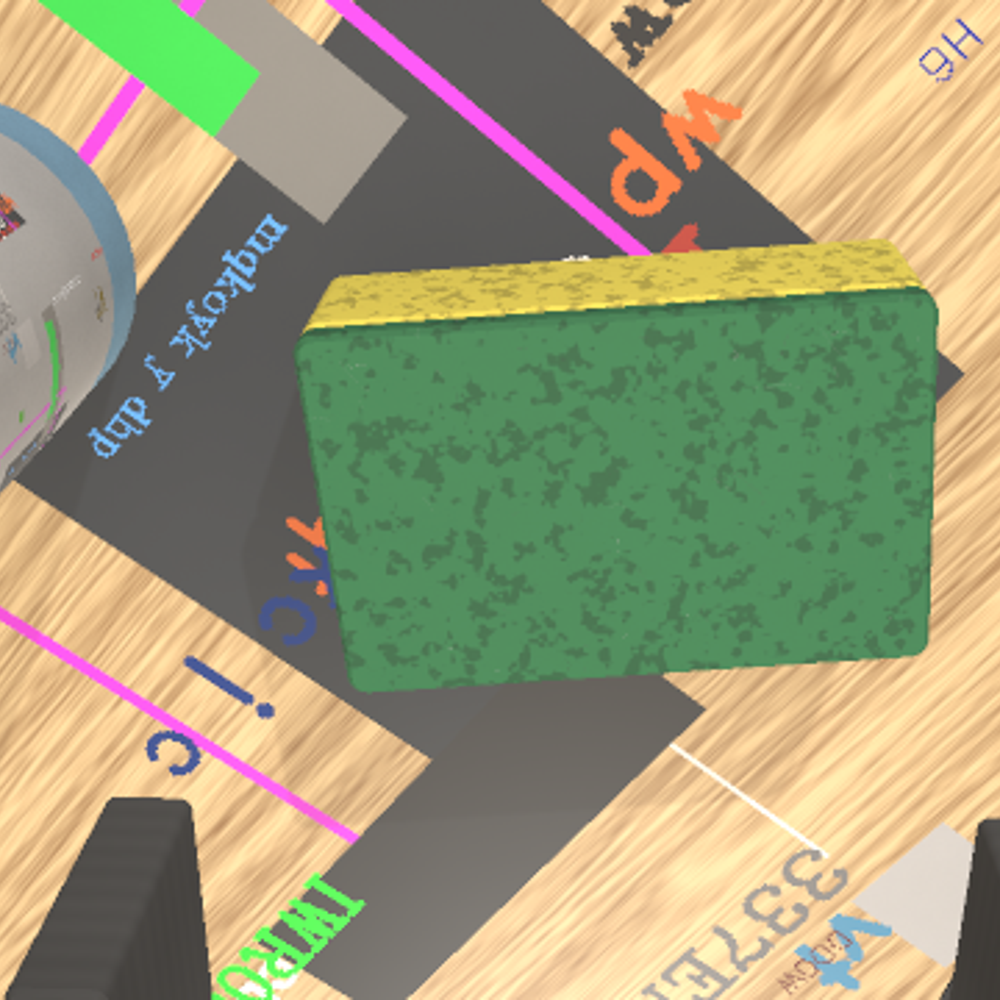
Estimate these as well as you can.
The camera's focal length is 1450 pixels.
Given the gripper's current pointing direction, how far ahead of the fingertips is the sponge?
11.7 centimeters.
How far am I from the surface at [31, 368], measured at the fingertips?
13.3 centimeters.
Tell me the sideways distance I'd have to cover to line up with the sponge.
Right: 0.6 centimeters.
which way in the cam pic up or down so the jaws face the surface at [129, 223]
Up.
Is the surface at [756, 609] less than 30 centimeters from the gripper's fingertips? (Y/N)
Y.
What's the camera's distance to the surface at [129, 223]?
27.6 centimeters.
